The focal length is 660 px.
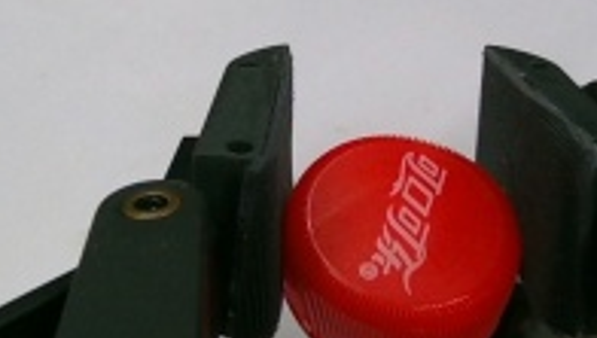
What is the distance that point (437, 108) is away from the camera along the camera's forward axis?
0.409 metres

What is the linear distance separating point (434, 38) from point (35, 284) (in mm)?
288

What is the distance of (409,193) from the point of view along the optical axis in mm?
88

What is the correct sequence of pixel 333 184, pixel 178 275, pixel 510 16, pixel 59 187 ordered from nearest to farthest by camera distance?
pixel 178 275 → pixel 333 184 → pixel 59 187 → pixel 510 16

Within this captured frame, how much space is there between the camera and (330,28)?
0.446 m

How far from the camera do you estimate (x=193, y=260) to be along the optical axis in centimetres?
6.6

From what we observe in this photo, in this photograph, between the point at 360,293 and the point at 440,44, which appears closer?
the point at 360,293

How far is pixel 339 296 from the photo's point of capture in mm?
81

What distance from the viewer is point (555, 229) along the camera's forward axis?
85 mm

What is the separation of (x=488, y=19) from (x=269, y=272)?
1.393 feet

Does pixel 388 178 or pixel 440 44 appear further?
pixel 440 44

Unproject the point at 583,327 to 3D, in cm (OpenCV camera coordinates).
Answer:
(3.6, 2.0, 8.3)

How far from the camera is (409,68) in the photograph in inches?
16.87

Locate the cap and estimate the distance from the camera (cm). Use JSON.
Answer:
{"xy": [400, 251], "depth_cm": 8.3}

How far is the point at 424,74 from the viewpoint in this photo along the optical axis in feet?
1.400

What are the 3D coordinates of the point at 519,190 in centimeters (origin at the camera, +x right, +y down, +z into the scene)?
(3.2, 0.3, 9.6)

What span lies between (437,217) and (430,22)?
396mm
